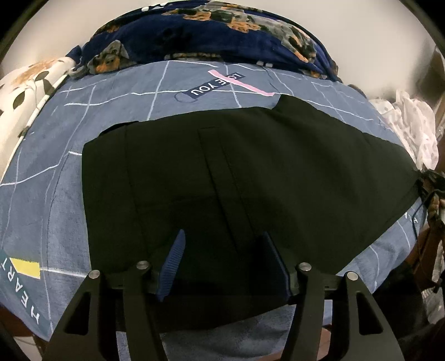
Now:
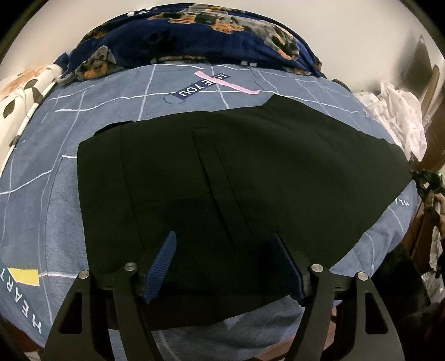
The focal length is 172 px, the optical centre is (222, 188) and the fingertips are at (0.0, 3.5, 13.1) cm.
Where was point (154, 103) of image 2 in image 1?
[165, 100]
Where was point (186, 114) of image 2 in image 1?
[194, 114]
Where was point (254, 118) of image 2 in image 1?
[262, 119]
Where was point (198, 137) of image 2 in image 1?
[204, 137]
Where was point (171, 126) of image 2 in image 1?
[177, 126]
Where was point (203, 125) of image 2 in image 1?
[211, 125]
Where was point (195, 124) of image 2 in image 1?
[203, 124]
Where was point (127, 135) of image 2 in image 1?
[132, 135]
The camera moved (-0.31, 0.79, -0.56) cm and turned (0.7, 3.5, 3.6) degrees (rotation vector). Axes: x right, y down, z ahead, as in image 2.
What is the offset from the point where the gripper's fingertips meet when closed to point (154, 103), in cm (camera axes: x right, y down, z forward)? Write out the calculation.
Same point in image 1: (165, 100)
Lens distortion: too large to triangulate
Depth ~ 21.9 cm
Right of the camera ~ -10.2 cm
Down from the camera ~ -12.7 cm
From the fingertips = (right, down, depth) - fingertips = (-10.2, -12.7, 21.9) - (0.0, 3.5, 13.1) = (-10.2, -16.2, 8.8) cm
Is that point where the fingertips would close? no
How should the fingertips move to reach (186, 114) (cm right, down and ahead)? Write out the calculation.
Same point in image 1: (194, 114)
Lens distortion: small
Corrected for the turn = (194, 114) rotated by (-0.7, -3.5, -3.6) degrees = (179, 118)
Shift in x = 179 - 186 = -7 px, too small to triangulate
Depth ~ 16.3 cm
Right of the camera ~ -3.7 cm
Down from the camera ~ -7.6 cm
From the fingertips = (right, down, depth) - fingertips = (-3.7, -7.6, 16.3) - (0.0, 3.5, 13.1) = (-3.7, -11.1, 3.2) cm
Is that point where the fingertips would close? no
